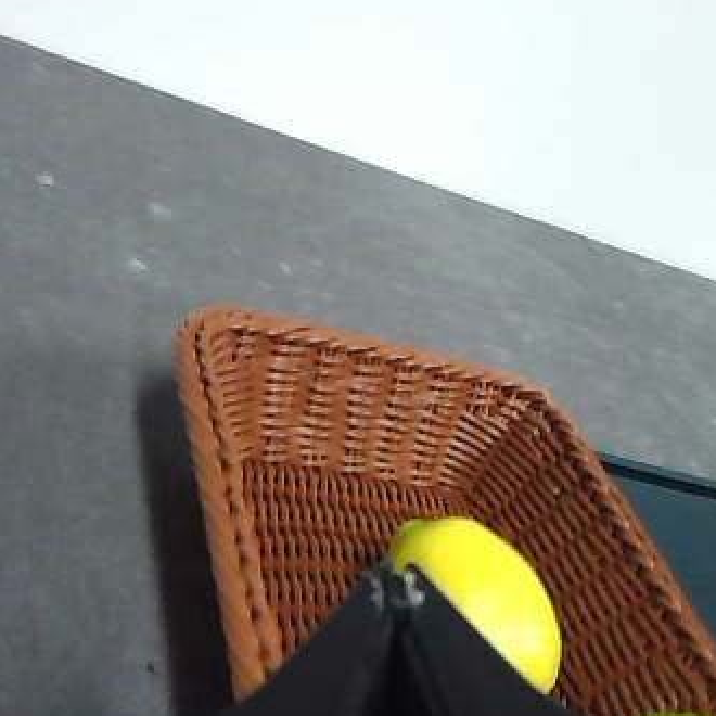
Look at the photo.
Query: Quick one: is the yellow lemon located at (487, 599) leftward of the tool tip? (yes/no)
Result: no
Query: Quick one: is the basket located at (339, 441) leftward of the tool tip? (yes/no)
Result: yes
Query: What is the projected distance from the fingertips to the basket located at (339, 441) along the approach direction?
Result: The basket located at (339, 441) is 29.3 cm ahead.
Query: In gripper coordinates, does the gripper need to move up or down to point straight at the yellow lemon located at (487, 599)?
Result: Shift down.
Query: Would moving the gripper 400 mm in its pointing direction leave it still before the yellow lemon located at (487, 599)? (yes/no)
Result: no
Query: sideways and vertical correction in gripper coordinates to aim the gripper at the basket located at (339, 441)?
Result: Shift 2.5 cm to the left and 10.1 cm down.
